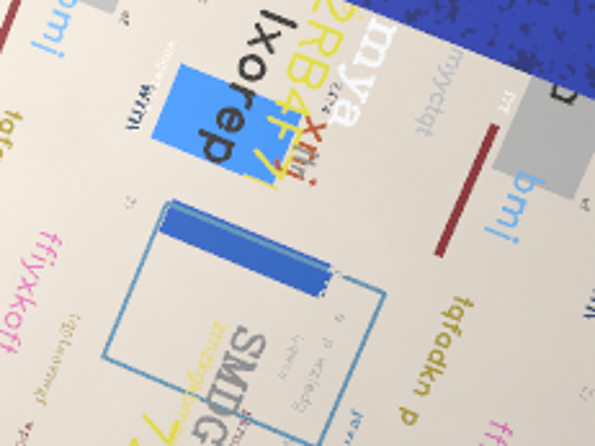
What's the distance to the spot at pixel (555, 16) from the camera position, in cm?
Depth: 18.1 cm.
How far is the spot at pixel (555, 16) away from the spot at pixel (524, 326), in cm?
My estimate is 5.5 cm.
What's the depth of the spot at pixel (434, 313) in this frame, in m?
About 0.178 m from the camera.
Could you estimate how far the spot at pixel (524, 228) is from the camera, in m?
Around 0.179 m.
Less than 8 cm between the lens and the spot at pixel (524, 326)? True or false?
false
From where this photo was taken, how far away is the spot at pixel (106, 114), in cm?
Its depth is about 17.5 cm.
